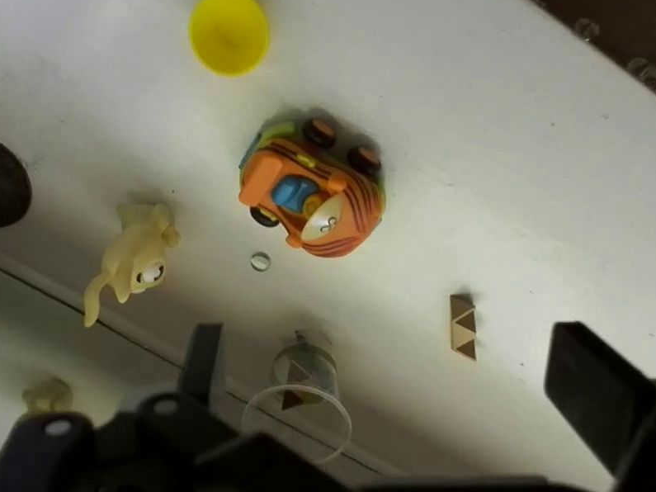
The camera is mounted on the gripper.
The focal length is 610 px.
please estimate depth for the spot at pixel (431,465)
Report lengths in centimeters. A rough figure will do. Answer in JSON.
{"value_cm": 69}
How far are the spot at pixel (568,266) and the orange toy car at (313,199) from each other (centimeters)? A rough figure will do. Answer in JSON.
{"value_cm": 24}
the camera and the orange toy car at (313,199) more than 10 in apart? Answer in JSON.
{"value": true}
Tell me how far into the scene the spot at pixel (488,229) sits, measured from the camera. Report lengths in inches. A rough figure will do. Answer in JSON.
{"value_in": 21}
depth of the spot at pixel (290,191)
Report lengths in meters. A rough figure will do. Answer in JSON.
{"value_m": 0.46}
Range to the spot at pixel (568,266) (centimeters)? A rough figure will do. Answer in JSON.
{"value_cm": 54}
